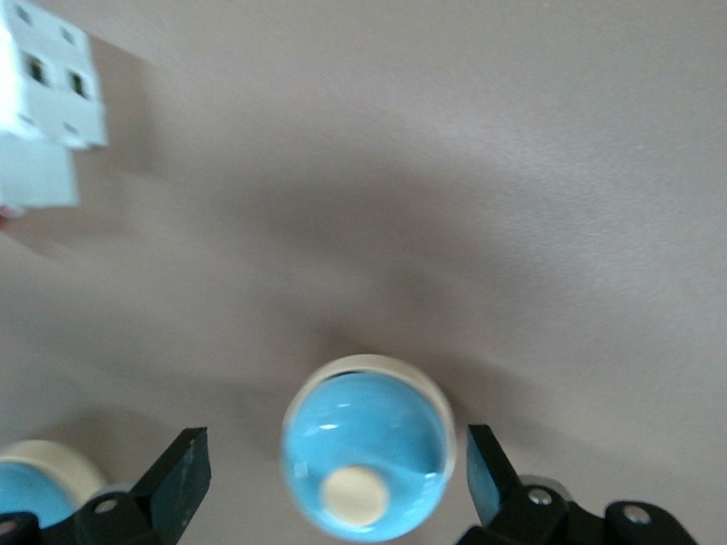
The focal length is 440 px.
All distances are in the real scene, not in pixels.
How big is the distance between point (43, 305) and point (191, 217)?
0.081 m

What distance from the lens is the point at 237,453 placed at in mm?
187

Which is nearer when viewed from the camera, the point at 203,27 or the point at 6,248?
the point at 203,27

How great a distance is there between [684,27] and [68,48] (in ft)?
0.697

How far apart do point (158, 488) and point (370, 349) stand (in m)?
0.085

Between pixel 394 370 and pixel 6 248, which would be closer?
pixel 394 370

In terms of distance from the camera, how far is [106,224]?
0.588 feet

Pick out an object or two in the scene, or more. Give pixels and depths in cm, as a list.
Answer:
- blue ball (366, 458): 13.8 cm

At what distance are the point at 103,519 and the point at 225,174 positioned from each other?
0.118m

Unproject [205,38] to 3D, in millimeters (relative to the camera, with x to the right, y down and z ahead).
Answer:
(-60, -88, 162)

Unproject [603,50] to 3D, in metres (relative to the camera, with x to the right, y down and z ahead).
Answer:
(0.078, -0.074, 0.144)

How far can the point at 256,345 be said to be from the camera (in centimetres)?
17.8

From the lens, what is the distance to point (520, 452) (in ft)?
0.556

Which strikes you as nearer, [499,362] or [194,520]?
[499,362]

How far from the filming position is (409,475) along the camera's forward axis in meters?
0.138

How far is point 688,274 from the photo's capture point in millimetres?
151

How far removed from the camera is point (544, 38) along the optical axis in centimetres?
14.6

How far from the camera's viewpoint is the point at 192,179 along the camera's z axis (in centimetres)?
17.1
